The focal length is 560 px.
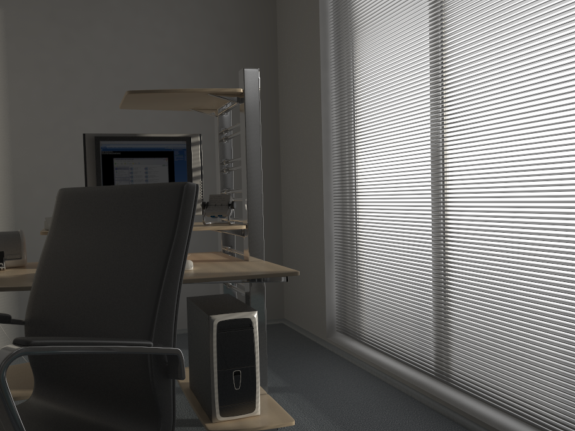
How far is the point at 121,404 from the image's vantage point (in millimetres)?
1245

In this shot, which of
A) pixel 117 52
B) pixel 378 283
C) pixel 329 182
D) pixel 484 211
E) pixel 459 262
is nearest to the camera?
pixel 484 211

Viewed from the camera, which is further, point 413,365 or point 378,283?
point 378,283

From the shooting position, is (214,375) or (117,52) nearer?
(214,375)

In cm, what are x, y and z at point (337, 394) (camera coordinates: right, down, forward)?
(25, 91, 283)

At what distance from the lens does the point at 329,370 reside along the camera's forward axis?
127 inches

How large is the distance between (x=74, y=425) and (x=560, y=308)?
1.65 m

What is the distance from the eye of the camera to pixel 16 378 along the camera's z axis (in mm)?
2295

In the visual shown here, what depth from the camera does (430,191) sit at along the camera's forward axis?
293cm

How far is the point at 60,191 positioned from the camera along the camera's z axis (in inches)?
59.2

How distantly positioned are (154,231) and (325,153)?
2.58m

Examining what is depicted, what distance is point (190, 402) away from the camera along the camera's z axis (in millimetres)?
2386

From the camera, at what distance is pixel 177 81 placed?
4160 millimetres

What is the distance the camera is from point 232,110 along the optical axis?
4.32 metres

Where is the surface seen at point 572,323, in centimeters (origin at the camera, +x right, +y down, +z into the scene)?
(107, 41, 212)

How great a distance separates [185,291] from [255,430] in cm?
221

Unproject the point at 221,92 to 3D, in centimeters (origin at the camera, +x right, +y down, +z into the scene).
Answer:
(-28, -52, 239)

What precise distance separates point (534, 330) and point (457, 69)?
3.89ft

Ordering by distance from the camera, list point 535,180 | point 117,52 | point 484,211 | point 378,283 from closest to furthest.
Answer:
point 535,180, point 484,211, point 378,283, point 117,52

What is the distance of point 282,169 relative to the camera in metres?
4.43

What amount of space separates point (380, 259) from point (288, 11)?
2107 mm

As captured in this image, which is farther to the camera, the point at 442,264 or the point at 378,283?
the point at 378,283

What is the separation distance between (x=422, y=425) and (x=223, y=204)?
130cm
